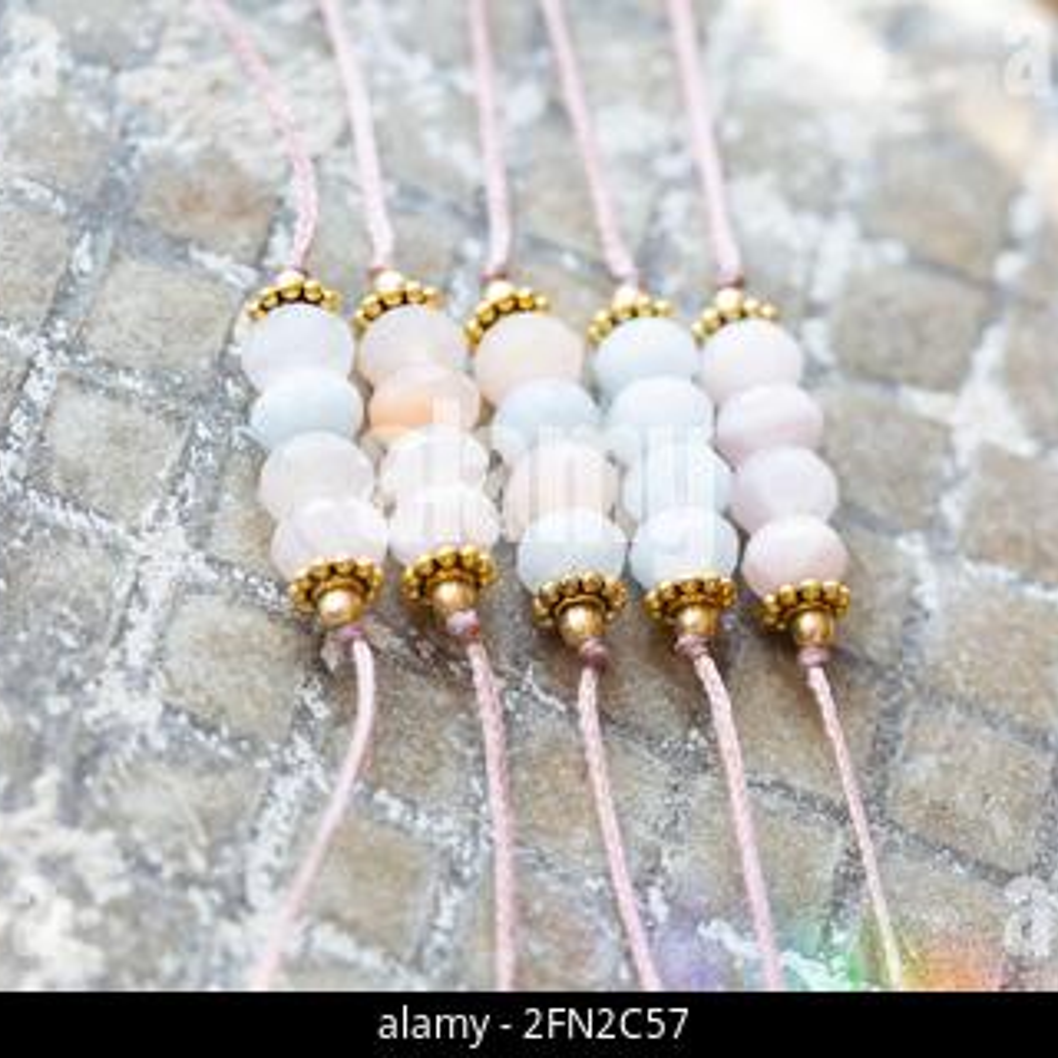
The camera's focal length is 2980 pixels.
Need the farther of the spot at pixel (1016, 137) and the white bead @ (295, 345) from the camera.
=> The spot at pixel (1016, 137)
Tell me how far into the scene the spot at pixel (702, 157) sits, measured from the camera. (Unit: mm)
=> 239 millimetres
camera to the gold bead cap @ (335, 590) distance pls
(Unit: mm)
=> 208 millimetres
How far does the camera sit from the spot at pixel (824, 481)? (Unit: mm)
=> 222 millimetres
